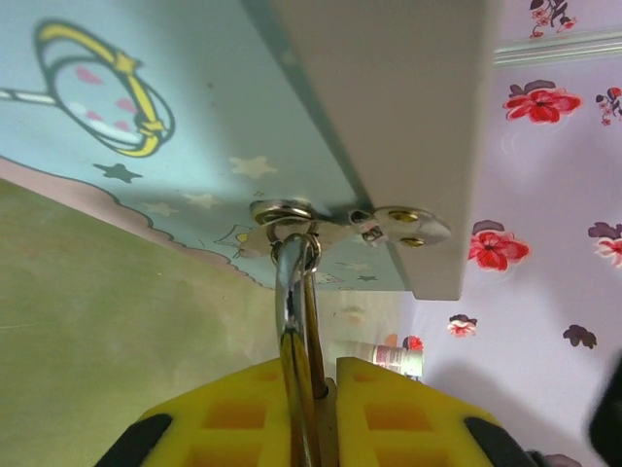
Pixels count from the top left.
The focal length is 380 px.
Determine whether the point at (426, 318) is positioned at a distance of less than 200 centimetres from the camera. Write 1 for yes and 0 for no.
=> 1
Could you estimate how far the point at (535, 306) is from the camera? A rough figure will do.
=> 60 centimetres.
Work out how far the point at (271, 302) is from the camera's viewpoint. A rough figure will do.
=> 18 centimetres.
Looking at this photo, what's the depth of the point at (351, 204)? A rough figure will do.
=> 7 centimetres.
Which is farther away in this picture, the point at (40, 209) or the point at (619, 246)?
=> The point at (619, 246).
